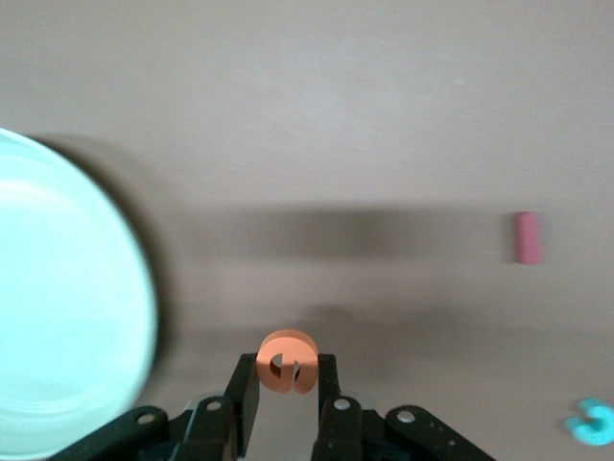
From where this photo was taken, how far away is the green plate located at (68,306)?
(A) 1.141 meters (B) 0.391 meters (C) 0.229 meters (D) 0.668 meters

C

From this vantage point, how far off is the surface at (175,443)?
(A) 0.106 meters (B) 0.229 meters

A

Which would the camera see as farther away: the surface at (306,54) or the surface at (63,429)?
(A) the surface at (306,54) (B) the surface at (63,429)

B

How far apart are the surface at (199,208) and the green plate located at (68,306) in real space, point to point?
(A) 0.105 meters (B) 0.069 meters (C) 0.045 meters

A

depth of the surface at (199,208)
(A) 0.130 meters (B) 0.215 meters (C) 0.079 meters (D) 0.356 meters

B

